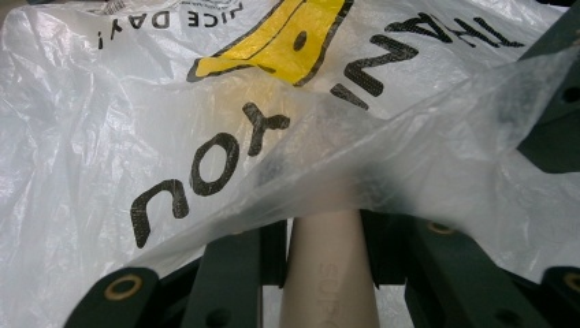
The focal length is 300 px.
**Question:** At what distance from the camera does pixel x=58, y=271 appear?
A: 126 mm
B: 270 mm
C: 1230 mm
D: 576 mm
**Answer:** A

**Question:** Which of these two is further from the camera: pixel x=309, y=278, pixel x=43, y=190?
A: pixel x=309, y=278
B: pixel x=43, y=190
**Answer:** B

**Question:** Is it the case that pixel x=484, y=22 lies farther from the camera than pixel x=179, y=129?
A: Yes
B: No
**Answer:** A

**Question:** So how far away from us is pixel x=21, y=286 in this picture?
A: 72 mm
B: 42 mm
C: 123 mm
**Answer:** C

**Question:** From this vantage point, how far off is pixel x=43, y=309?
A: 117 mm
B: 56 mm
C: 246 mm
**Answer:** A

